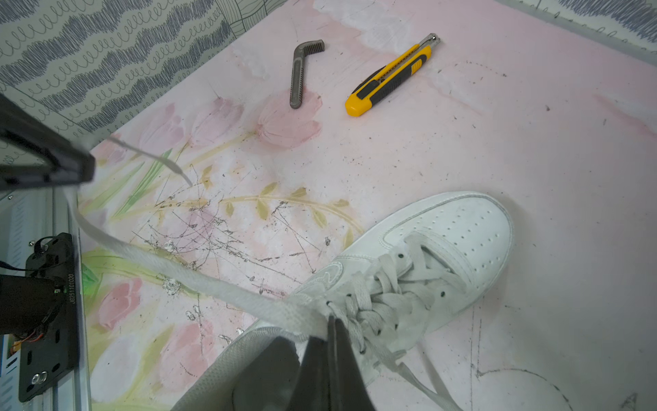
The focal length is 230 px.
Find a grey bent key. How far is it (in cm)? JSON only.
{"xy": [309, 47], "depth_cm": 37.7}
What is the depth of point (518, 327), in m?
0.193
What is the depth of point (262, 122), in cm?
35.7
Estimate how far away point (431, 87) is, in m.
0.303
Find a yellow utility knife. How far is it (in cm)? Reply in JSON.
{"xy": [386, 79], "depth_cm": 30.3}
